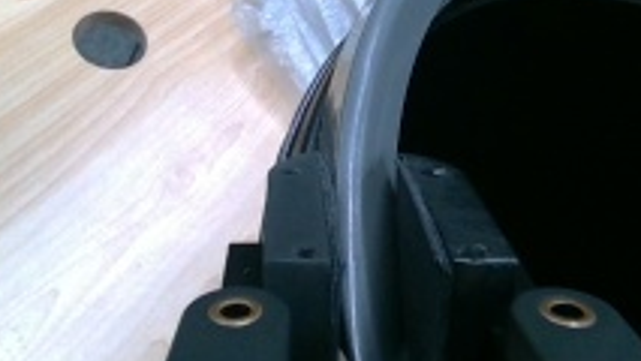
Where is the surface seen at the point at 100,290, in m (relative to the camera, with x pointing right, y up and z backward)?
(-0.124, -0.062, -0.367)

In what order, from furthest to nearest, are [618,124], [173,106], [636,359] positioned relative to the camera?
[173,106] → [618,124] → [636,359]

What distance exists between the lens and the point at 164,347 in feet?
1.20

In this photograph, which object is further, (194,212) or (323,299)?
(194,212)

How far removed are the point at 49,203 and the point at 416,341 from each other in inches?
13.35

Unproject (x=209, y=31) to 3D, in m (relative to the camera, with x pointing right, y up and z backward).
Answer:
(-0.081, 0.109, -0.474)

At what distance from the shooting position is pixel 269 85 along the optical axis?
18.48 inches

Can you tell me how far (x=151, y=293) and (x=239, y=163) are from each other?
0.10 m

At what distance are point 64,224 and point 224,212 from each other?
9.6 cm

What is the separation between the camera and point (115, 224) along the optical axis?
387 mm

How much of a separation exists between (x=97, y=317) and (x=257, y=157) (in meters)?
0.15

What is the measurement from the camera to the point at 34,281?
357mm

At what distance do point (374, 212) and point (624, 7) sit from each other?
14.0 cm

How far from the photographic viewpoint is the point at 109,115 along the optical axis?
41.7 centimetres

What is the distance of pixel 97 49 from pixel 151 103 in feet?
0.18

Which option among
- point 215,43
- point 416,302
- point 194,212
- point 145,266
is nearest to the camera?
point 416,302

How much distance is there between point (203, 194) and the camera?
1.362 ft

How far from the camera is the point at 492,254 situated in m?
0.08

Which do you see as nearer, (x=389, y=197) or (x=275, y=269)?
(x=275, y=269)

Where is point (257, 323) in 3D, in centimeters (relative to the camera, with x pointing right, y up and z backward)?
(-0.7, -1.5, -6.9)

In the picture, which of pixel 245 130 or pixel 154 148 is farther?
pixel 245 130

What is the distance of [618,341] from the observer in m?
0.07

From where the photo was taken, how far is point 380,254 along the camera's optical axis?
95mm
